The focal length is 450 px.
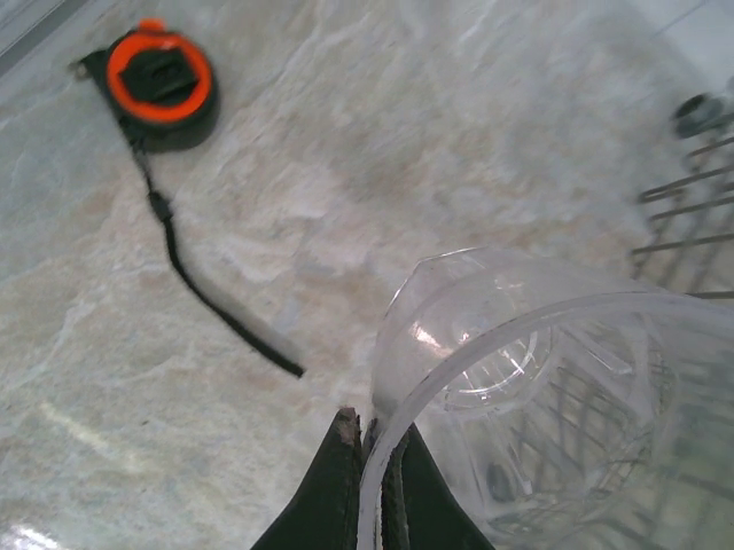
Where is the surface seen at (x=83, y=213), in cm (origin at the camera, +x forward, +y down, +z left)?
(22.8, -3.3, 14.5)

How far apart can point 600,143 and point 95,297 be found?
0.35 metres

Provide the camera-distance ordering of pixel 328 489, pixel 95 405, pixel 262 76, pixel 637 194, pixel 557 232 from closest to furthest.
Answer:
pixel 328 489 → pixel 95 405 → pixel 262 76 → pixel 557 232 → pixel 637 194

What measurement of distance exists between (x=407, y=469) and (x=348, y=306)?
19.8 cm

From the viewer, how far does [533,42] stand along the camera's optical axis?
32.6 centimetres

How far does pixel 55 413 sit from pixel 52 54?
182 mm

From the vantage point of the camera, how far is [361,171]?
0.905ft

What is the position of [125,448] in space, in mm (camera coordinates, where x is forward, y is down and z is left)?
(223, 86, 120)

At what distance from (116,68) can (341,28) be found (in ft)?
0.45

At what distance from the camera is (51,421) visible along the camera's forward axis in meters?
0.21

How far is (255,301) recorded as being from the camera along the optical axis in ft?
0.82

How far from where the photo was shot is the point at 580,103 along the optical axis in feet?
1.09

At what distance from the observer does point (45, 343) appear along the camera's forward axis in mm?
218

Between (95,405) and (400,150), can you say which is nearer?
(95,405)

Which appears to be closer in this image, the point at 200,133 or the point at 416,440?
the point at 416,440

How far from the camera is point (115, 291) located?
0.751 feet

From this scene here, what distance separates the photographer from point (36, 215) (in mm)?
222
